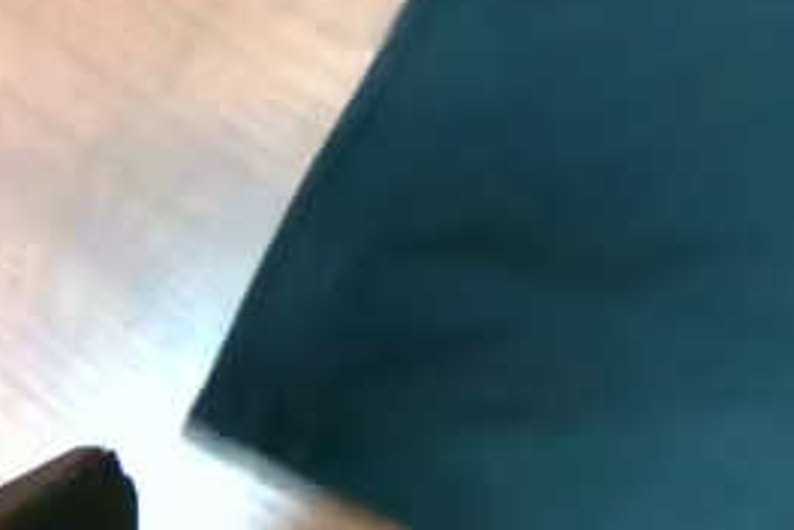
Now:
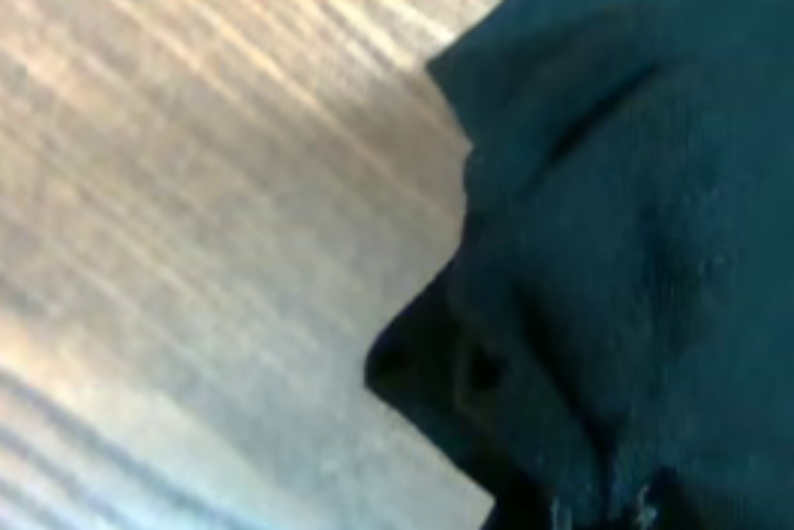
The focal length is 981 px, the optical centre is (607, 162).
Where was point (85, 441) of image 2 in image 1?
out of view
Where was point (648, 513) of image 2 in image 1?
on the gripper
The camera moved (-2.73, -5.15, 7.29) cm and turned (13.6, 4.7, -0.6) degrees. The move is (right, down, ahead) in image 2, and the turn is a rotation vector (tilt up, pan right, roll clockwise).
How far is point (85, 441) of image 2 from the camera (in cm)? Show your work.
Same point in image 1: out of view, so can't triangulate
Estimated depth ~ 19.7 cm
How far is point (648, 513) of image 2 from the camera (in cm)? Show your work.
Same point in image 1: it moves with the camera, so can't triangulate
Estimated depth ~ 8.0 cm
